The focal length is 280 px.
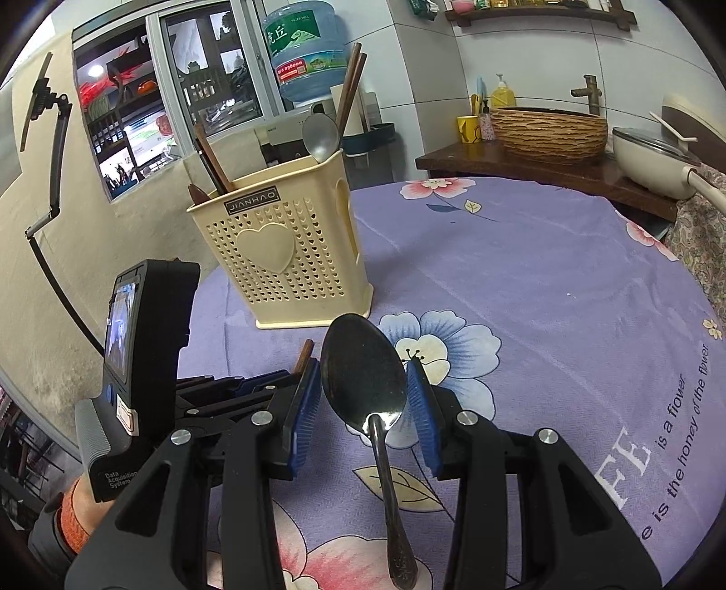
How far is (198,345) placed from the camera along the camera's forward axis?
11.92 inches

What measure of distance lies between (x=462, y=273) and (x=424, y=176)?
73.4 centimetres

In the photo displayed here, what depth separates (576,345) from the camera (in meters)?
0.179

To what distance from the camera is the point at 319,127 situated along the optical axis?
19.6 cm

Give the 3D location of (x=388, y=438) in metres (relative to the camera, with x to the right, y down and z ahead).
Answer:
(0.018, 0.101, 0.174)

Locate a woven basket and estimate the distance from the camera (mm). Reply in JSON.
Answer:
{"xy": [549, 132], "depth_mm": 485}

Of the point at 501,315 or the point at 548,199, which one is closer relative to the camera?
the point at 501,315

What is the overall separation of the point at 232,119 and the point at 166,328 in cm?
112.3

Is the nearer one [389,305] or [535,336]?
[535,336]

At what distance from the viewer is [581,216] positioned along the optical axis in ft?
1.040

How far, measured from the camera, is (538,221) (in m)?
0.341

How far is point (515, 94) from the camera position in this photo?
0.757 m

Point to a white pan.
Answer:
(654, 159)

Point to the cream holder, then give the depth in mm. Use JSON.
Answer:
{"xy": [291, 254], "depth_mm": 230}

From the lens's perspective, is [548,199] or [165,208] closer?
[548,199]

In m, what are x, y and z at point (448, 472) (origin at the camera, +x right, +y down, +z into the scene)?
(0.024, 0.049, 0.062)

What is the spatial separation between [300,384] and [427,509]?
4.66 inches

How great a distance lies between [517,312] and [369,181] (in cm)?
81.3

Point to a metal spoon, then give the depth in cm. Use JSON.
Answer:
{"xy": [363, 368], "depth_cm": 11.7}

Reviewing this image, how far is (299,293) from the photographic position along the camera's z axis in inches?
10.25

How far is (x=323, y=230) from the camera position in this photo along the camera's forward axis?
21.1cm
